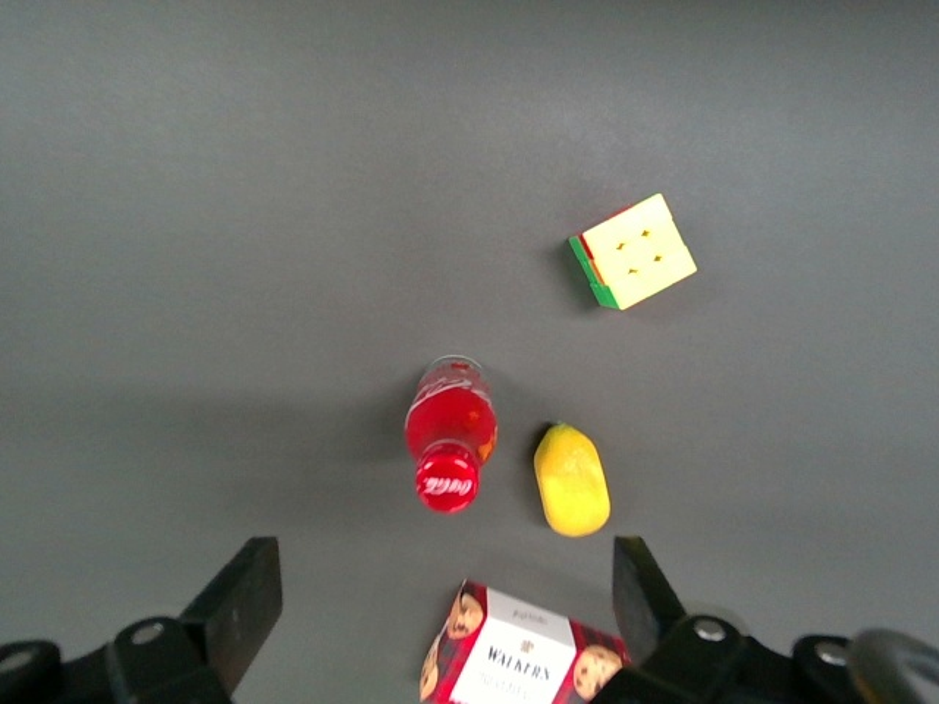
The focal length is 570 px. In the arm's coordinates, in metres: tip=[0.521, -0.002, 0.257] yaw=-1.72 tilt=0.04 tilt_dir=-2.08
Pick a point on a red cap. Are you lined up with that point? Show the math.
Red cap: pixel (448, 468)
Spot straight below the gripper: (448, 435)
Error right in the image ≈ 0.000 m
Error up in the image ≈ -0.010 m
Image right, in the arm's axes = (cos(yaw), sin(yaw)) = (cos(-1.72), sin(-1.72)) = (-0.149, -0.989)
Image up, in the arm's axes = (-sin(yaw), cos(yaw)) = (0.989, -0.149)
Move = error right × image right + error up × image up = 0.000 × (-0.149, -0.989) + (-0.010) × (0.989, -0.149) = (-0.010, 0.001) m
Target = tip + move = (0.521, -0.002) + (-0.010, 0.001) = (0.511, -0.001) m
Distance to move = √((-0.010)² + 0.001²) = 0.010 m
Lined up (within 0.02 m)? 0.010 < 0.02, so yes
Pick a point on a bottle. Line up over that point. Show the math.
Bottle: pixel (451, 431)
Spot straight below the gripper: (448, 435)
Error right in the image ≈ 0.000 m
Error up in the image ≈ -0.005 m
Image right, in the arm's axes = (cos(yaw), sin(yaw)) = (cos(-1.72), sin(-1.72)) = (-0.149, -0.989)
Image up, in the arm's axes = (-sin(yaw), cos(yaw)) = (0.989, -0.149)
Move = error right × image right + error up × image up = 0.000 × (-0.149, -0.989) + (-0.005) × (0.989, -0.149) = (-0.005, 0.001) m
Target = tip + move = (0.521, -0.002) + (-0.005, 0.001) = (0.516, -0.001) m
Distance to move = √((-0.005)² + 0.001²) = 0.005 m
Lined up already (within 0.02 m)? 0.005 < 0.02, so yes
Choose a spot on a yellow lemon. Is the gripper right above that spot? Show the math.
Yellow lemon: pixel (568, 470)
Spot straight below the gripper: (448, 435)
Error right in the image ≈ 0.078 m
Error up in the image ≈ -0.064 m
Image right, in the arm's axes = (cos(yaw), sin(yaw)) = (cos(-1.72), sin(-1.72)) = (-0.149, -0.989)
Image up, in the arm's axes = (-sin(yaw), cos(yaw)) = (0.989, -0.149)
Move = error right × image right + error up × image up = 0.078 × (-0.149, -0.989) + (-0.064) × (0.989, -0.149) = (-0.075, -0.068) m
Target = tip + move = (0.521, -0.002) + (-0.075, -0.068) = (0.446, -0.070) m
Distance to move = √((-0.075)² + (-0.068)²) = 0.101 m
Lined up (within 0.02 m)? 0.101 ≥ 0.02, so no
